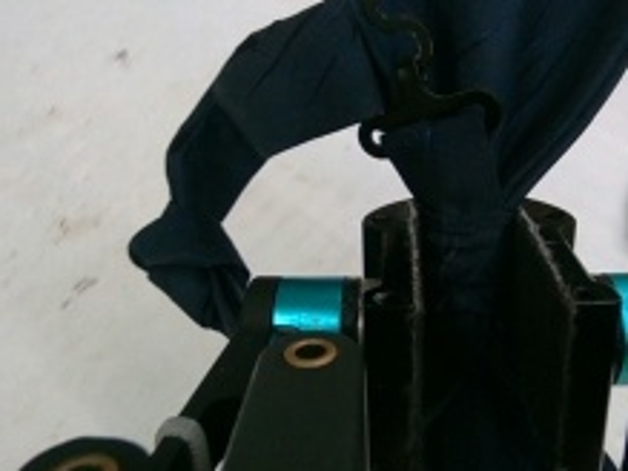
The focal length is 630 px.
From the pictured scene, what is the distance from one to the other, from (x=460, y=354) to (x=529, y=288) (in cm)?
1.8

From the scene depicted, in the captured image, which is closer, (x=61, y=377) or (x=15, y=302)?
(x=61, y=377)

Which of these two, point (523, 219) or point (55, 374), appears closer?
point (523, 219)

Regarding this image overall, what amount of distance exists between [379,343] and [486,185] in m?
0.03

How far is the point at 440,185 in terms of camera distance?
0.328ft

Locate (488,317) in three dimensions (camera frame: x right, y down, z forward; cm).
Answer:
(3.0, 1.4, 10.5)

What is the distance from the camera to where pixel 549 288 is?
3.28 inches

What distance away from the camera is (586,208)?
27.0 cm

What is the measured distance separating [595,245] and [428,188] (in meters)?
0.19

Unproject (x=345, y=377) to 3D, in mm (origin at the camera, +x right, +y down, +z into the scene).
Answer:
(4, 15, 66)

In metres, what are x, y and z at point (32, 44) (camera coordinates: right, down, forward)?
(-0.149, -0.103, 0.357)

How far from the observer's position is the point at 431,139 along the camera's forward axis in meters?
0.10

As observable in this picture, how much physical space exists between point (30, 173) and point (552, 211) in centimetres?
25.8

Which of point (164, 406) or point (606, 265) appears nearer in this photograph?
point (164, 406)

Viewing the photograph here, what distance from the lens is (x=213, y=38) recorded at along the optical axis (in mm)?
354

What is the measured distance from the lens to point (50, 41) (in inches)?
14.13

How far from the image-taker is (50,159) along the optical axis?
0.30 m

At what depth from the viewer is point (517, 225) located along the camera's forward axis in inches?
4.03

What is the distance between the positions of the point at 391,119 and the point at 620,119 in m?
0.25

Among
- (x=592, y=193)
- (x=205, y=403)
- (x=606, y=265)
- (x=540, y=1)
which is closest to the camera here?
(x=205, y=403)

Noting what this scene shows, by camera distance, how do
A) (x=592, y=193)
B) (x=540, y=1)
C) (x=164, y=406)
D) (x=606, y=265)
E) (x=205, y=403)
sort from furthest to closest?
(x=592, y=193), (x=606, y=265), (x=164, y=406), (x=540, y=1), (x=205, y=403)

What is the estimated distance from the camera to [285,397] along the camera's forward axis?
6.4 cm

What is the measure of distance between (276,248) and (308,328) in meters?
0.18
